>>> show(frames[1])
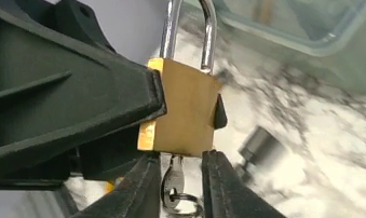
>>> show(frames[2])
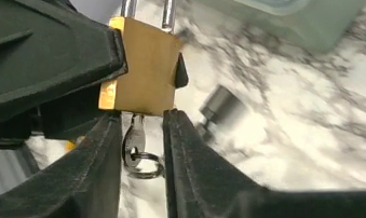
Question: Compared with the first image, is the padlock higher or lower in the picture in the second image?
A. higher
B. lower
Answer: A

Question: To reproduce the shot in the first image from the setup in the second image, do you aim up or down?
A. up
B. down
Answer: A

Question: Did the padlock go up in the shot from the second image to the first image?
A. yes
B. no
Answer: B

